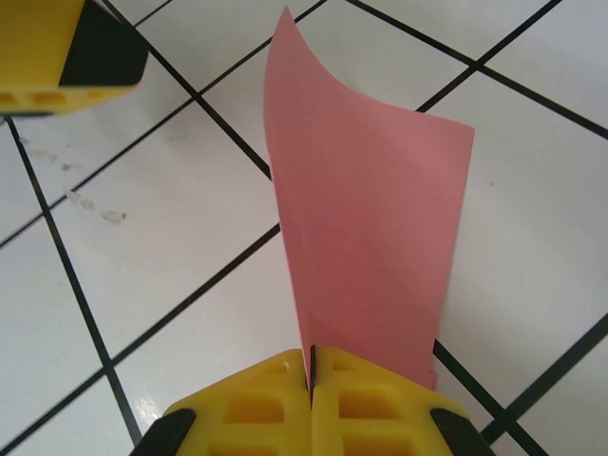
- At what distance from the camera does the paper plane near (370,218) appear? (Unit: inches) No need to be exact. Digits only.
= 6
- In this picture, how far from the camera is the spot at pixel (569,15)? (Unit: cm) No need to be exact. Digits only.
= 16
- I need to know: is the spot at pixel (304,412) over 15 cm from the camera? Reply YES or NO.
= NO
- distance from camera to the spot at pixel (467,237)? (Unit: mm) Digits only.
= 133
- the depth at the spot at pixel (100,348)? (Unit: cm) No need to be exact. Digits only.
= 15
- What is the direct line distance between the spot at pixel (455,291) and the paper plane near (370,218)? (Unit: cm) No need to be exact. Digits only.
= 4
